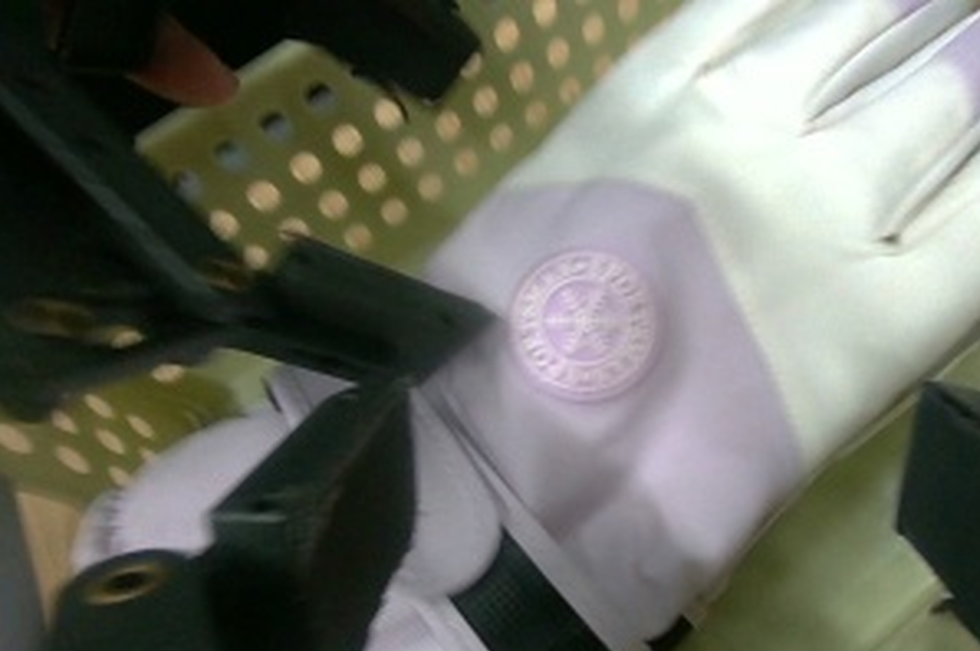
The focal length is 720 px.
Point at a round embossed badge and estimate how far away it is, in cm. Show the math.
Position in the image: (587, 327)
Edge pixels: (583, 251), (583, 399)
Apparent span = 399 - 251 = 148 px
Physical span ≈ 2.9 cm
Depth = focal length · physical span / apparent span = 720 · 2.9 / 148 = 14.1 cm
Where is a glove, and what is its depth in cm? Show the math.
Position in the image: (781, 221)
Edge pixels: (485, 205), (789, 497)
Apparent span = √((789 - 485)² + (497 - 205)²) = 422 px
Physical span ≈ 8.9 cm
Depth = focal length · physical span / apparent span = 720 · 8.9 / 422 = 15.2 cm
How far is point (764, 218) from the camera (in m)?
0.139
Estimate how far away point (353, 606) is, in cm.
7.5
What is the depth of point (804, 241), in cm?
13.8
